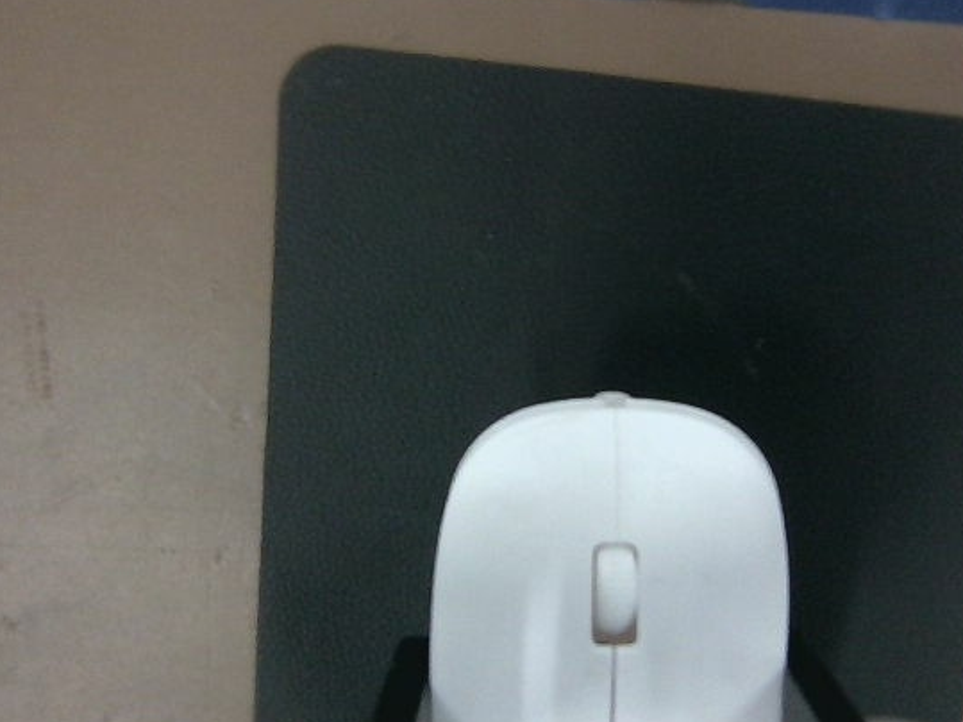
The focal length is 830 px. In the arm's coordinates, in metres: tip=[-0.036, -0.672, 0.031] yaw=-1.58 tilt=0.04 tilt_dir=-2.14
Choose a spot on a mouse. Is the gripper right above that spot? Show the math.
Mouse: at (610, 612)
Spot straight below the gripper: (597, 674)
Gap right in the picture ≈ -0.001 m
Gap up in the picture ≈ 0.024 m
Picture right, in the arm's axes = (cos(yaw), sin(yaw)) = (cos(-1.58), sin(-1.58)) = (-0.009, -1.000)
Picture up, in the arm's axes = (-sin(yaw), cos(yaw)) = (1.000, -0.009)
Move = gap right × picture right + gap up × picture up = -0.001 × (-0.009, -1.000) + 0.024 × (1.000, -0.009) = (0.024, 0.001) m
Goal = tip + move = (-0.036, -0.672) + (0.024, 0.001) = (-0.012, -0.671) m
Length of the move = √(0.024² + 0.001²) = 0.024 m
Lined up (within 0.02 m)? 0.024 ≥ 0.02, so no
